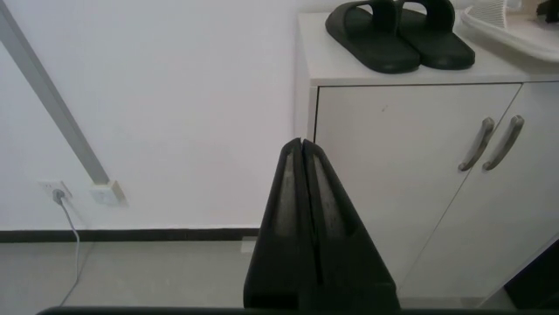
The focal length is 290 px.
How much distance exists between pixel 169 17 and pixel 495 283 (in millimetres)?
997

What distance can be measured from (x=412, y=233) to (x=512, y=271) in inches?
13.63

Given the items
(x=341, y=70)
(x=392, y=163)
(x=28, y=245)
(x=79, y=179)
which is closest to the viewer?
(x=341, y=70)

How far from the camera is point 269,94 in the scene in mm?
669

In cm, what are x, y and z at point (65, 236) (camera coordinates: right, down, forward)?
(-76.3, 27.3, 102.7)

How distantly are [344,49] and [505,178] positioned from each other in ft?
1.119

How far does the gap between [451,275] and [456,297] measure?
16.1 centimetres

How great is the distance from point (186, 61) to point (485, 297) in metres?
0.998

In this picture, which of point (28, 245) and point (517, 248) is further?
point (28, 245)

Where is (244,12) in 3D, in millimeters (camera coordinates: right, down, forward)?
(-62, -296, 563)

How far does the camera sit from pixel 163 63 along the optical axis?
621 millimetres

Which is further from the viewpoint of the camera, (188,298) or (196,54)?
(188,298)

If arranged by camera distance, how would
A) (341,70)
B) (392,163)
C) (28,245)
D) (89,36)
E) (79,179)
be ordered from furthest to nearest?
(28,245), (79,179), (89,36), (392,163), (341,70)

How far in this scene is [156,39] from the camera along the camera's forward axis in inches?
23.19

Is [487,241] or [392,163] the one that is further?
[487,241]

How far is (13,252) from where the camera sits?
1.020m

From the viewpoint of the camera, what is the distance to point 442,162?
0.431 metres

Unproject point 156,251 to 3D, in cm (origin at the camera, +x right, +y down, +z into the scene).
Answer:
(-42.9, 32.4, 102.1)

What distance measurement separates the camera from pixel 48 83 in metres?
0.642

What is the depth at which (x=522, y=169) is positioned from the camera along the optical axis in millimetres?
446

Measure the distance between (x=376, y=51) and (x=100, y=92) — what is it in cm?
61.7

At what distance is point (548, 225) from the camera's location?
1.816 feet

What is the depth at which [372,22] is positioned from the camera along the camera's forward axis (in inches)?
16.80
